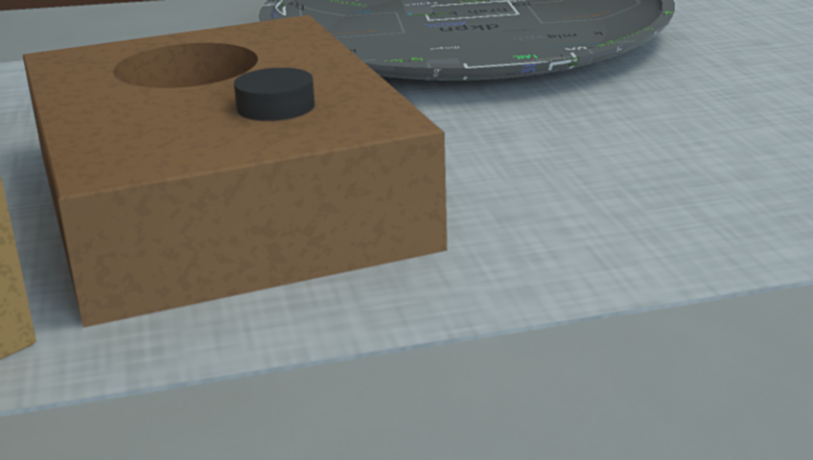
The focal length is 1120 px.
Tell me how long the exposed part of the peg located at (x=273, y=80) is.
0.6 cm

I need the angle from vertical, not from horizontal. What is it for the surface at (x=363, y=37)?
90 deg

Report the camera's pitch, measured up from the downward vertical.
63 deg

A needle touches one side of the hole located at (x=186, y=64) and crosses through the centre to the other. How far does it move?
3.6 cm

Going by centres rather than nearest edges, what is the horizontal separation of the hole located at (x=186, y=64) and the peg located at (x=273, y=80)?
4.3 cm

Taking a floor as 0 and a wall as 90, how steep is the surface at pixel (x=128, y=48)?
0 deg

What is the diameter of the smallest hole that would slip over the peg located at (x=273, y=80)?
1.8 cm

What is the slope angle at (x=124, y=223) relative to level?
90 deg

